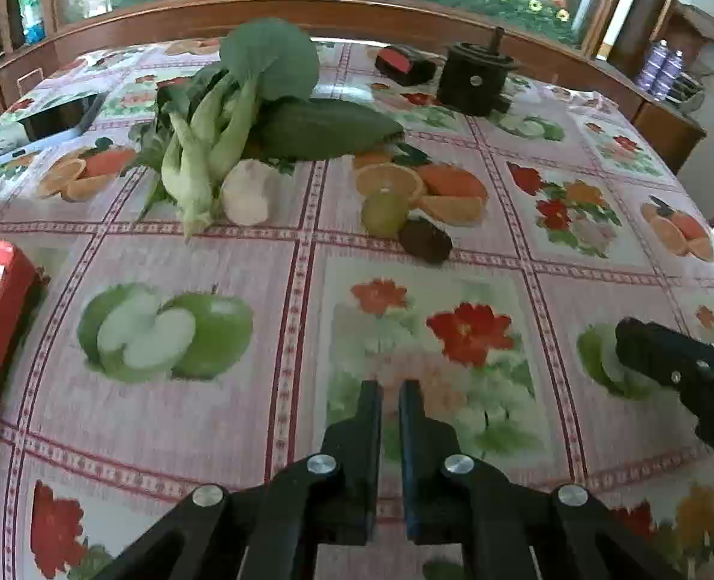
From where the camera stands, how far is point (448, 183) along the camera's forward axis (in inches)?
8.88

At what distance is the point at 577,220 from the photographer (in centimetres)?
22.5

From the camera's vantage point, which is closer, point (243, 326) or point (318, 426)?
point (318, 426)

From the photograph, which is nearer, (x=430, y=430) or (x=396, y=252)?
(x=430, y=430)

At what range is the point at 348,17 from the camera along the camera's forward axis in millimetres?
829

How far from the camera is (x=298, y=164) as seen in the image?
0.217 metres

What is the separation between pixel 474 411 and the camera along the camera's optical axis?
0.137m

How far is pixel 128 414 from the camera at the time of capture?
0.387 feet

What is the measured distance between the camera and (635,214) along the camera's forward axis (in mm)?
238

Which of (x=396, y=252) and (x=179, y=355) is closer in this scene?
(x=179, y=355)

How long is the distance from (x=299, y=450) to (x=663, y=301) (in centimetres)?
24.1

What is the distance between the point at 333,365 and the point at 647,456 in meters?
0.161

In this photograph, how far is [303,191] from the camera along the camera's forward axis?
201 millimetres

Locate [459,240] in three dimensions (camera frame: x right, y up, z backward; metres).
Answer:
(0.056, 0.027, -0.195)

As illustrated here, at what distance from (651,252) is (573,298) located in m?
0.112

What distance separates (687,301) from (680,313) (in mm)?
20

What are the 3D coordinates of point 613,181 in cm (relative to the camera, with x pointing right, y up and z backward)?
(22.8, 10.0, -26.2)
